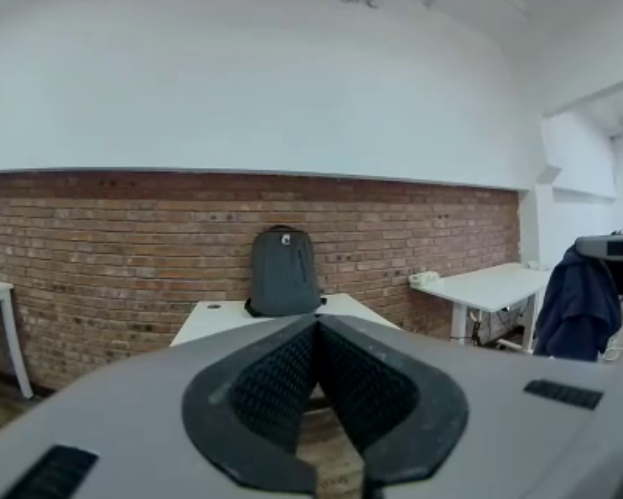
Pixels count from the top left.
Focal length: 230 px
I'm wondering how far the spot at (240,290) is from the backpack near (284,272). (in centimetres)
~33.9 cm
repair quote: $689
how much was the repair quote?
$689
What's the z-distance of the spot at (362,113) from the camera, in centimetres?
~114.0 cm
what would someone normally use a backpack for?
it's used for carrying things like books, a laptop or clothes on your back.
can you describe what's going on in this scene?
it's a room with a brick wall that's painted white higher up, seen from behind a gripper. a dark backpack stands on a white table in the middle, and there's another white table off to the right. at the right edge something dark blue that looks like fabric is hanging.
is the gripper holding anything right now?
no, nothing that i can see
